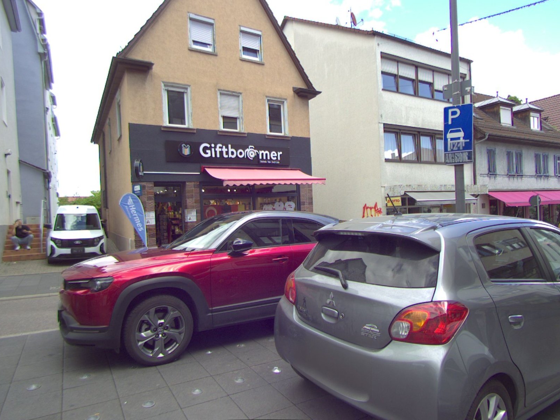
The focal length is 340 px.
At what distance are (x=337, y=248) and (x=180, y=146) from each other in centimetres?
1015

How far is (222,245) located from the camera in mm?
3896

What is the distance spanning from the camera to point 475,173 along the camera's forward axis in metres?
21.7

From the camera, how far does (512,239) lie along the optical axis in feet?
8.13

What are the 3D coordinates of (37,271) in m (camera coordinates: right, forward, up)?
(-6.85, 9.51, -1.66)

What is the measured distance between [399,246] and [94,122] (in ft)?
60.9

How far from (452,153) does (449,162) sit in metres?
0.13

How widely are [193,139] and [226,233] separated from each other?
28.6 ft

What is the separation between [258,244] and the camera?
166 inches

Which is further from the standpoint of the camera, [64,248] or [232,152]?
[232,152]

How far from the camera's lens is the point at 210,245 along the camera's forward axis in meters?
3.89

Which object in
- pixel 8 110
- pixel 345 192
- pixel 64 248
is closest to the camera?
pixel 64 248

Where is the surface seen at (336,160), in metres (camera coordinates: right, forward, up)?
(3.21, 19.82, 2.72)

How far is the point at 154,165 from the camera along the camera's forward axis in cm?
1133

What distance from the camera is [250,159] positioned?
1327 centimetres

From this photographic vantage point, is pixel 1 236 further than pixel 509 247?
Yes

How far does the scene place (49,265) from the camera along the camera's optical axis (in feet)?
34.3

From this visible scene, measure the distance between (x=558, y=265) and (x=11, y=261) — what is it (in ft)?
44.4

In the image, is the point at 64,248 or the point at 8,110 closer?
the point at 64,248

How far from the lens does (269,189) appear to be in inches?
632

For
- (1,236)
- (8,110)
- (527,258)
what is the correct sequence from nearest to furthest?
1. (527,258)
2. (1,236)
3. (8,110)

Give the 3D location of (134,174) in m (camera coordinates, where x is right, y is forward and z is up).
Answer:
(-4.69, 10.97, 1.09)

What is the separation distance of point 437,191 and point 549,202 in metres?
15.7
